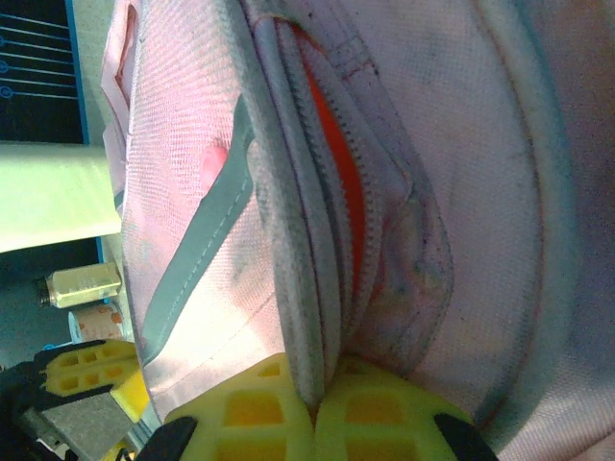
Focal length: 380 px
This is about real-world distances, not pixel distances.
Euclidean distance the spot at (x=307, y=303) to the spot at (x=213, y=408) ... 1.0 in
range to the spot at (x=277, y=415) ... 2.6 in
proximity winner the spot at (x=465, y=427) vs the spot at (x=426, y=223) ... The spot at (x=465, y=427)
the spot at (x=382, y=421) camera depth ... 2.5 in
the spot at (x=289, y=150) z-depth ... 2.7 in
